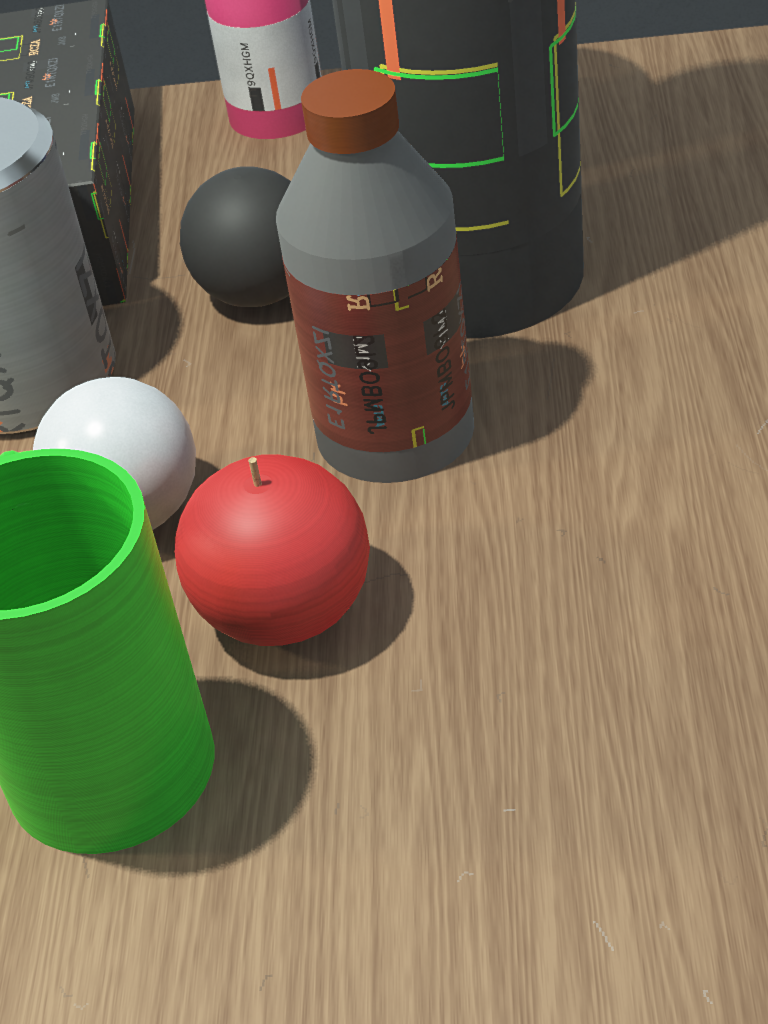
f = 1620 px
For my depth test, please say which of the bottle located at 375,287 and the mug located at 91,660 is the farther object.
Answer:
bottle
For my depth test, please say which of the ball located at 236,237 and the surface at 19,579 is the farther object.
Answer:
ball located at 236,237
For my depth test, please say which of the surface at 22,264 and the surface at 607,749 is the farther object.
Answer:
surface at 22,264
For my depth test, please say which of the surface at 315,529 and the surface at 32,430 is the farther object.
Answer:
surface at 32,430
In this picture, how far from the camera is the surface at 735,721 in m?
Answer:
0.491
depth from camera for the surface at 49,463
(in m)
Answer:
0.458
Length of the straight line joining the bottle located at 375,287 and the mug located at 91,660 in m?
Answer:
0.167
